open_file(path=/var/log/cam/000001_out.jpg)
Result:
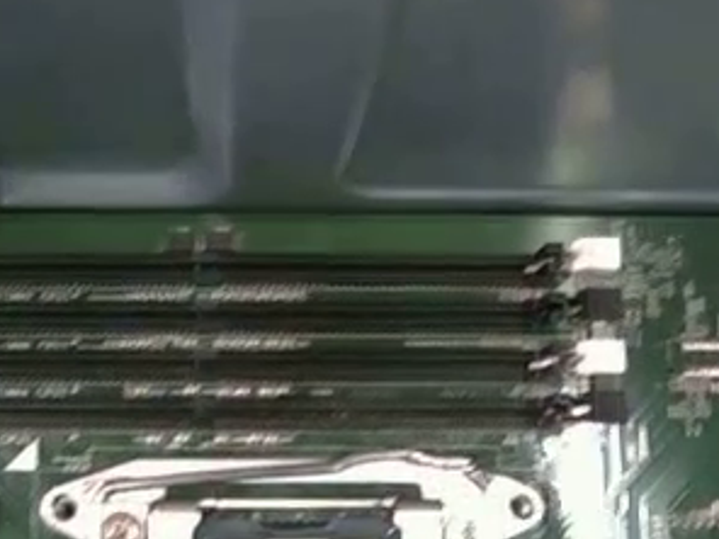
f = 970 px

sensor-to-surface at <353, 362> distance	20.4 centimeters
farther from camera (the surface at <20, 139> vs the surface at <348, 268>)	the surface at <348, 268>
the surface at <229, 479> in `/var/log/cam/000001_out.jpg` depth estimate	19.4 centimeters
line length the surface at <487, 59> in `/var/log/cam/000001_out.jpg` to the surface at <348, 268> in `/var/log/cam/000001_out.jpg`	6.9 centimeters
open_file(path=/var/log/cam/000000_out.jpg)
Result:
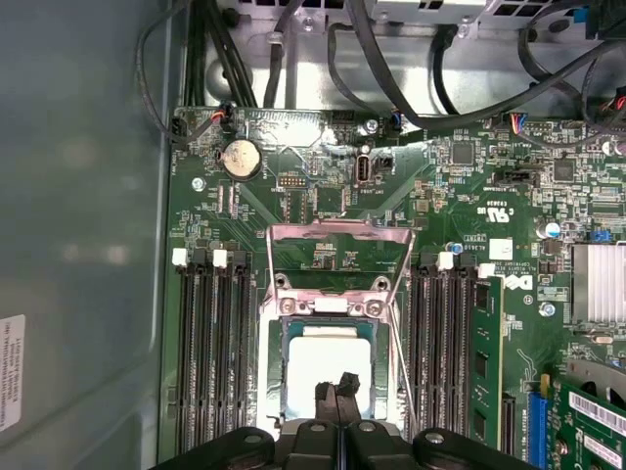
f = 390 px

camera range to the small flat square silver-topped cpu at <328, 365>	20.4 centimeters
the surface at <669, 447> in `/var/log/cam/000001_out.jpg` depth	21.1 centimeters
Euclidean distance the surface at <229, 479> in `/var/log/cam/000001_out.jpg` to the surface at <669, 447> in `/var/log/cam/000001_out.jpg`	9.4 centimeters
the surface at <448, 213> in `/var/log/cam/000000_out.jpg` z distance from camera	21.7 centimeters
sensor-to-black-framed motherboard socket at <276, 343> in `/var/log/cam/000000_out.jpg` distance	21.1 centimeters
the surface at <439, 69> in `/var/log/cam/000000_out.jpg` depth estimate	22.4 centimeters
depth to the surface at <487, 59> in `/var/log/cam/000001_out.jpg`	15.2 centimeters
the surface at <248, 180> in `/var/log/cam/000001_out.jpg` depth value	19.7 centimeters
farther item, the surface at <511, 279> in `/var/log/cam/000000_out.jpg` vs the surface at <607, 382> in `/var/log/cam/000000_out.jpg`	the surface at <511, 279> in `/var/log/cam/000000_out.jpg`
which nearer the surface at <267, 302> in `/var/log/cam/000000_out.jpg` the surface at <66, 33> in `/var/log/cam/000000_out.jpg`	the surface at <66, 33> in `/var/log/cam/000000_out.jpg`
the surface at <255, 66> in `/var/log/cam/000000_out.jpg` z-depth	23.7 centimeters
